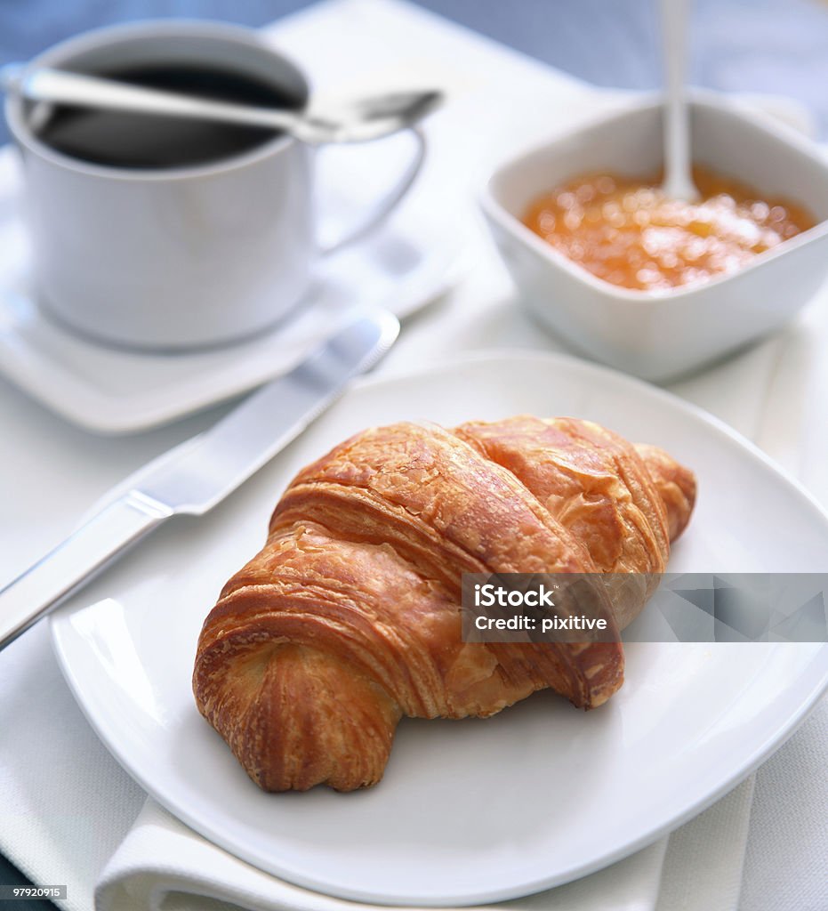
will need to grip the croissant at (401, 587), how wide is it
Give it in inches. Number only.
2.8
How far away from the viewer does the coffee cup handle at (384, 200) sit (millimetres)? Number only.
539
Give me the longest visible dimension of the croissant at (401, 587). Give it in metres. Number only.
0.122
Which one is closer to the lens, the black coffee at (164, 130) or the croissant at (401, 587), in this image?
croissant
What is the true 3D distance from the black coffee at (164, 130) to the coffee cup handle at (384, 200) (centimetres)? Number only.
7.6
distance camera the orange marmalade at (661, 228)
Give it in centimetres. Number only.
51.7
